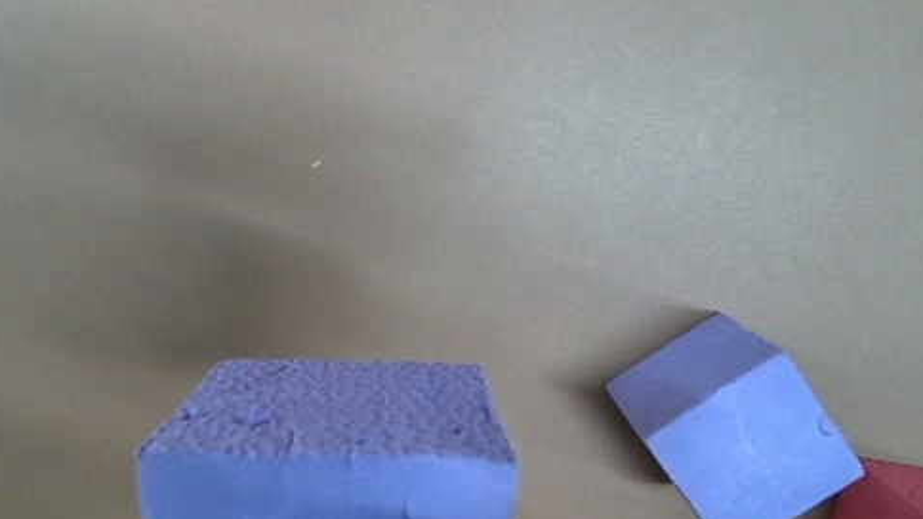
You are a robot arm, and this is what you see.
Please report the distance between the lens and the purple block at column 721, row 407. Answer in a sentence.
Along the camera's viewing axis, the purple block at column 721, row 407 is 26.8cm out.
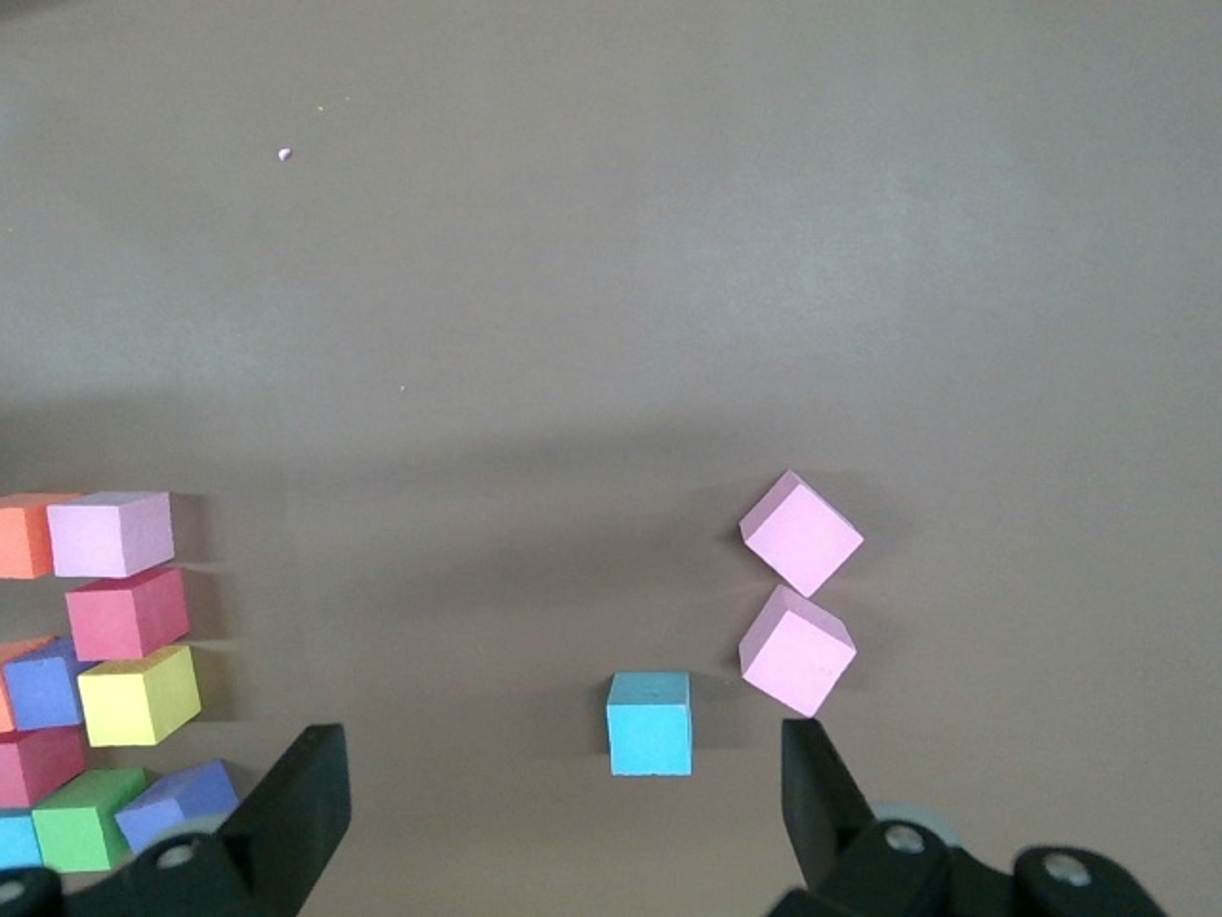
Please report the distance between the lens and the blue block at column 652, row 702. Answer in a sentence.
Along the camera's viewing axis, the blue block at column 652, row 702 is 56.6cm out.
